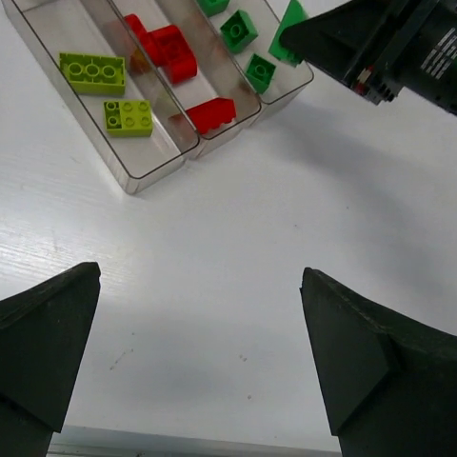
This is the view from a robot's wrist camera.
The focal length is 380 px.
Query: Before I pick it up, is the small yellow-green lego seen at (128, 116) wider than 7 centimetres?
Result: No.
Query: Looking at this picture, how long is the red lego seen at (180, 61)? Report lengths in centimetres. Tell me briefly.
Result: Roughly 5.9 centimetres at its longest.
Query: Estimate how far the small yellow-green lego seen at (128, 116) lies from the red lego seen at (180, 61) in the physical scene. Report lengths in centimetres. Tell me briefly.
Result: The distance is about 9.1 centimetres.
